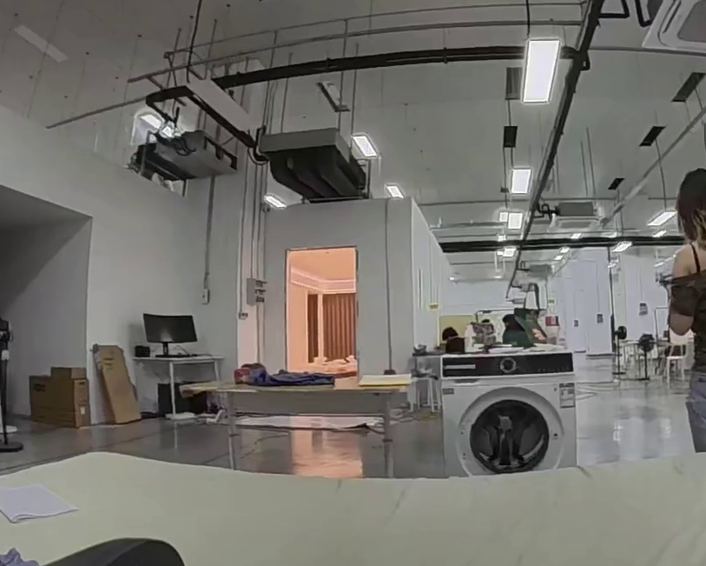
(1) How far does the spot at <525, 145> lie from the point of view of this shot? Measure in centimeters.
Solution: 909.7 cm
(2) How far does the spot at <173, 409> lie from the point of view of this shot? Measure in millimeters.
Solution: 5798 mm
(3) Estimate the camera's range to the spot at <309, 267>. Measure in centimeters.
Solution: 775.5 cm
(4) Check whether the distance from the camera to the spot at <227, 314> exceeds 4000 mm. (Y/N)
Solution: Y
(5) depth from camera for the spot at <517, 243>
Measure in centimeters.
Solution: 811.1 cm
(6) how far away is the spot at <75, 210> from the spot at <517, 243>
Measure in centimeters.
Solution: 667.6 cm
